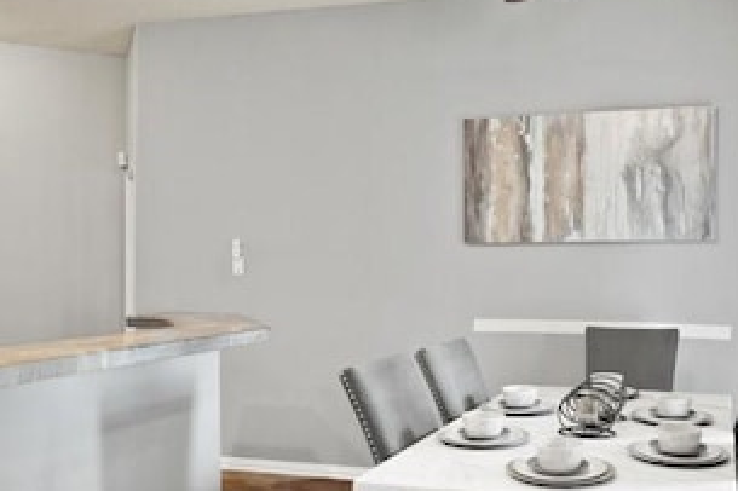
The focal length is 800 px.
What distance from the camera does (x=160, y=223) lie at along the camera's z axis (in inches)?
216

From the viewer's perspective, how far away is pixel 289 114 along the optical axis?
16.8ft

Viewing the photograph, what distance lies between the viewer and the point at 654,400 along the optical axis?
9.96 feet

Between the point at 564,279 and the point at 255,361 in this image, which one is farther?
the point at 255,361

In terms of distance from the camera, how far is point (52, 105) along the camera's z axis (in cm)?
656

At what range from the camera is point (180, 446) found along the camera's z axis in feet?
9.82

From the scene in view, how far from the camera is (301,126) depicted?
5081mm

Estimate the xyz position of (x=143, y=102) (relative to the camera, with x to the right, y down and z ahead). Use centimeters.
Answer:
(-139, -90, 556)

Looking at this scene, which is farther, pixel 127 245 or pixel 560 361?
pixel 127 245

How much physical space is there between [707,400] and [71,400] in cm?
227

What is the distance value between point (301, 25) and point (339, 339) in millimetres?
1918

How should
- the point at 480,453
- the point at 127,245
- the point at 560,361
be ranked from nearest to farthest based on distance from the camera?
1. the point at 480,453
2. the point at 560,361
3. the point at 127,245

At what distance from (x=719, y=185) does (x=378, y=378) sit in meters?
2.39

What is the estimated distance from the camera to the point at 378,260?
4.83m

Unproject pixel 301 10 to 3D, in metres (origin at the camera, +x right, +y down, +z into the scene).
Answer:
(-0.38, -1.41, 5.11)

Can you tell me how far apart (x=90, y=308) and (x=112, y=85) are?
66.6 inches

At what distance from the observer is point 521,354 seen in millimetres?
4423

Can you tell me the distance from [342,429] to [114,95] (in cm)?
332

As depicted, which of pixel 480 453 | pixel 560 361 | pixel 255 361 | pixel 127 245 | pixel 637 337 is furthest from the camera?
pixel 127 245

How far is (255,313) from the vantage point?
519 centimetres

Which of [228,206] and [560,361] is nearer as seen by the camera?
[560,361]

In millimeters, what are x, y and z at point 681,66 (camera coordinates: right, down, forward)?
(1661, -961, 4118)

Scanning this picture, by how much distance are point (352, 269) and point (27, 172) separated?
2908 mm
